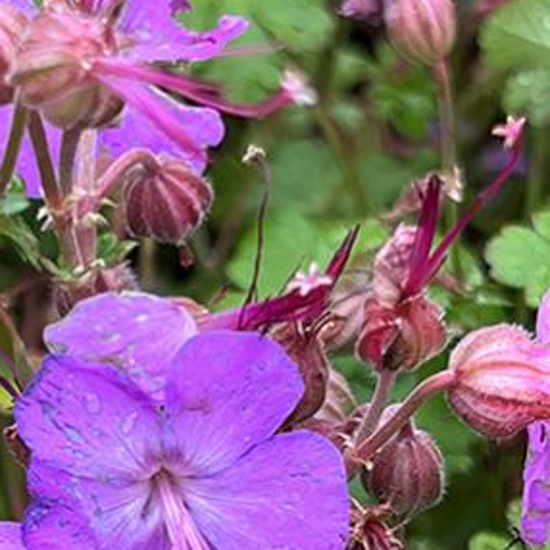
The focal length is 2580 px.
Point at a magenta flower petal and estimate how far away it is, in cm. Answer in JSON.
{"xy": [277, 510], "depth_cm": 20.3}
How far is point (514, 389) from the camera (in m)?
0.203
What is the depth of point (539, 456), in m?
0.210
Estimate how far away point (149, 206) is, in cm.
21.4
